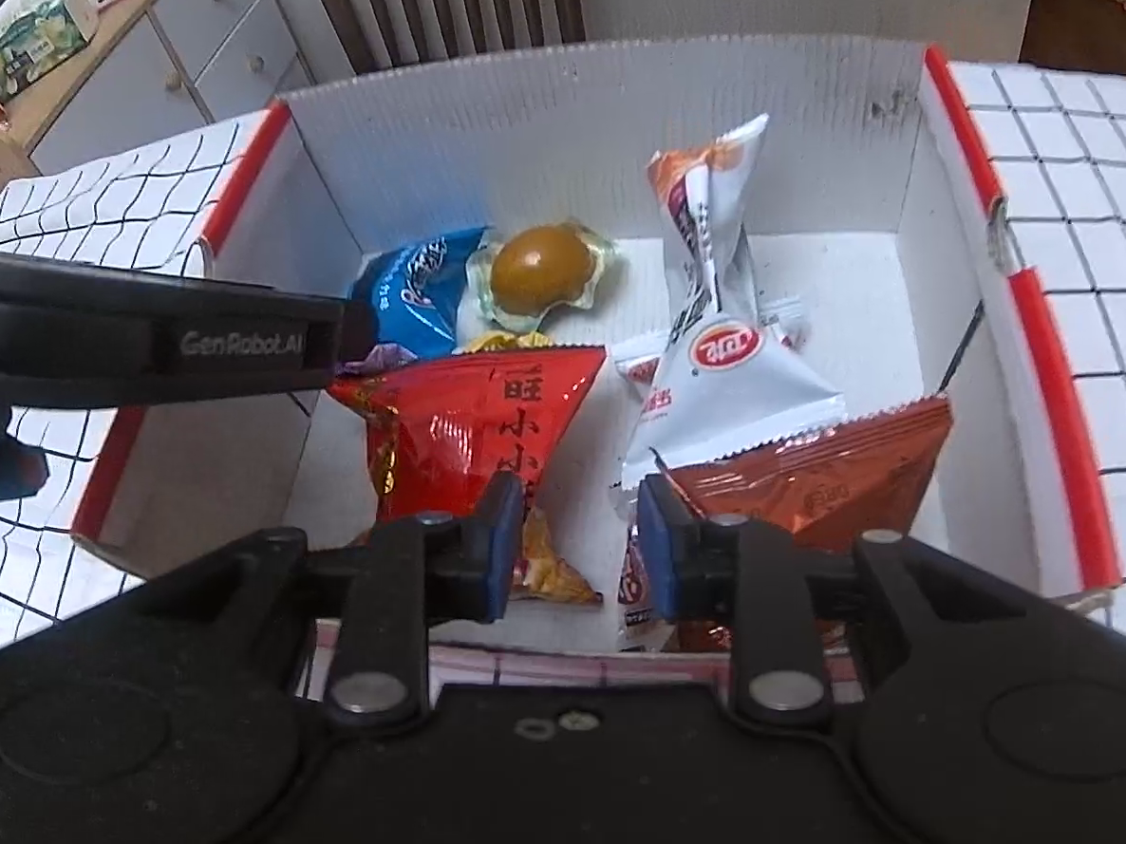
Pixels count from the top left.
Question: Is the width of the brown egg seen at (x=546, y=266) too great for fingers that open to 4 inches? Answer in JSON.
Answer: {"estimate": false}

Question: Relative to the brown egg seen at (x=546, y=266), which way is the white packet seen at (x=730, y=390) in the photo: right or left? Answer in JSON.
Answer: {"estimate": "right"}

Question: For the blue packet seen at (x=414, y=288) to reach the location of the white packet seen at (x=730, y=390), what distances along the camera's left/right, up/down and forward/back are needed? [inches] Positive means right and down and forward. Answer in JSON.
Answer: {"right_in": 4.4, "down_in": 1.3, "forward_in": -3.7}

Question: right or left: where does the brown egg seen at (x=546, y=266) have to go to get to the red-and-white cardboard box seen at (x=872, y=215)? Answer in JSON.
Answer: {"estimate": "right"}

Question: relative to the white packet seen at (x=730, y=390), is the red-and-white cardboard box seen at (x=872, y=215) down or up in the photo
Answer in JSON.
Answer: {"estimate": "up"}

